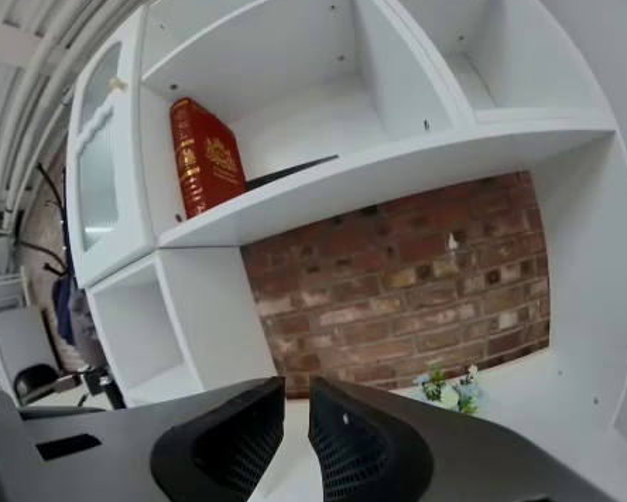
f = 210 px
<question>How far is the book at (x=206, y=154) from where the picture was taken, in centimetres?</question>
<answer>Roughly 35.6 cm from the viewpoint.</answer>
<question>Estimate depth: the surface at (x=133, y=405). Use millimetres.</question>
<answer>Somewhere near 303 mm.</answer>
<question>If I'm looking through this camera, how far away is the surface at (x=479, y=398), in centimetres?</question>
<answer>Approximately 25.5 cm.</answer>
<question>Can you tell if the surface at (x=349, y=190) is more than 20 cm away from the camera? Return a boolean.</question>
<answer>True</answer>
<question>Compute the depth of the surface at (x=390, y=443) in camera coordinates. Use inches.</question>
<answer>I'd estimate 2.0 in.</answer>
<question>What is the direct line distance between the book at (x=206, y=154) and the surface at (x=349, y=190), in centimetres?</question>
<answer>~27.4 cm</answer>
